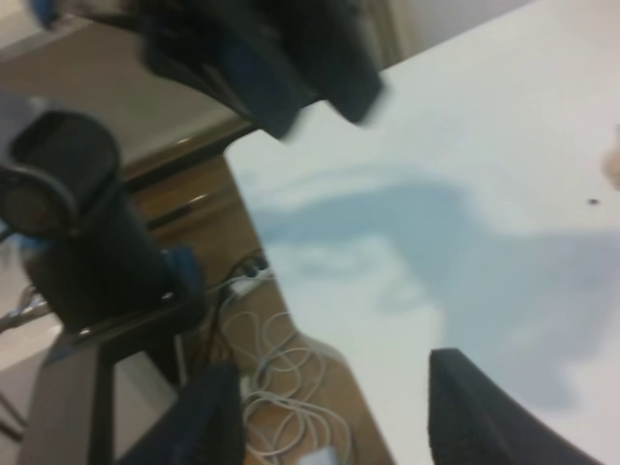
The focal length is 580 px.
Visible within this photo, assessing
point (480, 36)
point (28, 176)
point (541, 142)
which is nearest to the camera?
point (28, 176)

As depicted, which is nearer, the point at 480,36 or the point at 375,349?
the point at 375,349

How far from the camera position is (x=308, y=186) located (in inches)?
25.58

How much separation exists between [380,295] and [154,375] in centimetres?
73.8

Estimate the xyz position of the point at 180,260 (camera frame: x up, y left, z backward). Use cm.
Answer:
(-2.2, 11.6, -53.1)

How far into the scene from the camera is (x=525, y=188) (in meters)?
0.52

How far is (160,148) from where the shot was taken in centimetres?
221.0

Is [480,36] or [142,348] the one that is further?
[480,36]

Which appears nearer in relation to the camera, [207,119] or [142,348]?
[142,348]

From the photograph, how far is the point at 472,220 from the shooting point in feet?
1.68

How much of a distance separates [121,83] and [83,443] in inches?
72.42

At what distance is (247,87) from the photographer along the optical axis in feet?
0.81

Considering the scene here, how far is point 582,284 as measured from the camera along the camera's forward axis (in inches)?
16.43

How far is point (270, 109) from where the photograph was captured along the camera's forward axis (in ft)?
0.82

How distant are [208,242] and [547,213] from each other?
155.8 cm

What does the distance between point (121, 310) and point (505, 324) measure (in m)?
0.30

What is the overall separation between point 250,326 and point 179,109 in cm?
98.6

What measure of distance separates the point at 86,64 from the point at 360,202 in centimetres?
168.6

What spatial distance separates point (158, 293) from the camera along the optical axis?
1.622 feet

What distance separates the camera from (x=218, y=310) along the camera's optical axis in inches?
64.51

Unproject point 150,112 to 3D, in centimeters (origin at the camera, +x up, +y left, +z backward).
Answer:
(44.8, 57.2, -212.9)

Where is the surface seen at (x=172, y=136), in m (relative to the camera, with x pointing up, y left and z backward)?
(0.378, 0.511, -2.211)

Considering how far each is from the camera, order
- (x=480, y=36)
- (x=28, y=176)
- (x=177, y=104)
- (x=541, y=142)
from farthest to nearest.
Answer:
(x=177, y=104), (x=480, y=36), (x=541, y=142), (x=28, y=176)
